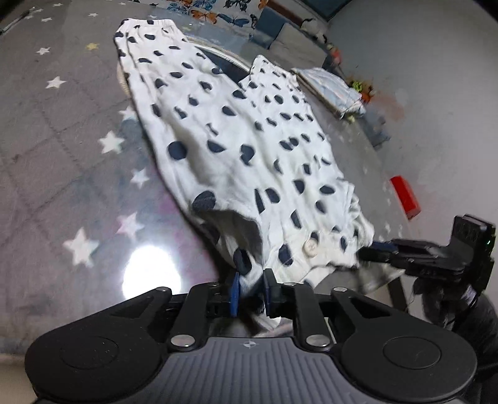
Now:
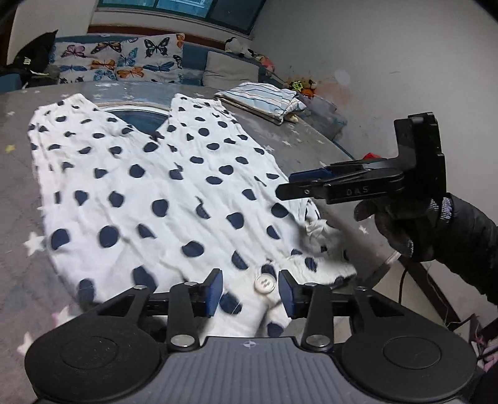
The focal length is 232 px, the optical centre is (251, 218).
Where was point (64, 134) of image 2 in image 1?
[154, 52]
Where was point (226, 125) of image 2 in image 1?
[298, 101]
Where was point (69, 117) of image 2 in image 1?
[158, 38]
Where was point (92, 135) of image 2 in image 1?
[181, 63]
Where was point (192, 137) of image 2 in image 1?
[269, 100]
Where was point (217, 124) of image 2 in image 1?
[291, 97]
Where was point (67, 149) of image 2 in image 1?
[158, 67]
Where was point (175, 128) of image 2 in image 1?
[256, 86]
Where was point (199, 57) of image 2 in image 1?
[275, 25]
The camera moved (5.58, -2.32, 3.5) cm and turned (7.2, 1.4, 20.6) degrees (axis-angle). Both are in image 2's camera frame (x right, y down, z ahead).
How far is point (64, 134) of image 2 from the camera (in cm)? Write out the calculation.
Same point in image 1: (154, 52)
Lens distortion: too large to triangulate
Depth by eye ≈ 24.4 cm
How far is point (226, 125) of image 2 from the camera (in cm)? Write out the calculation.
Same point in image 1: (298, 101)
Lens distortion: too large to triangulate
Depth by eye ≈ 43.0 cm
